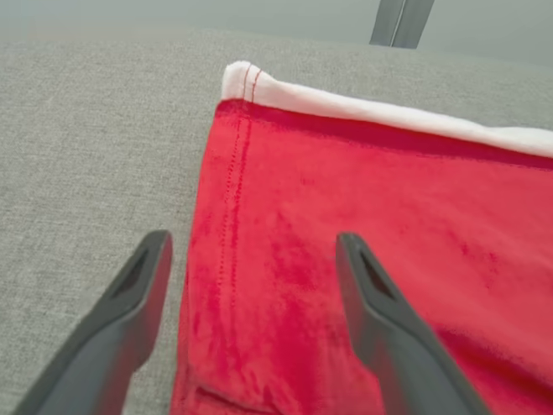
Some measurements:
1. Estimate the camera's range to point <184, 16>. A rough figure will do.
~24 inches
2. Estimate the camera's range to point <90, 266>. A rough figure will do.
~6 inches
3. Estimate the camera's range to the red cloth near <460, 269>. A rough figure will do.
~6 inches
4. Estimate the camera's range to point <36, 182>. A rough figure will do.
~7 inches
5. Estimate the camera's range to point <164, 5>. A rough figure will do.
~24 inches
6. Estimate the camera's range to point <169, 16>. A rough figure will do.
~24 inches
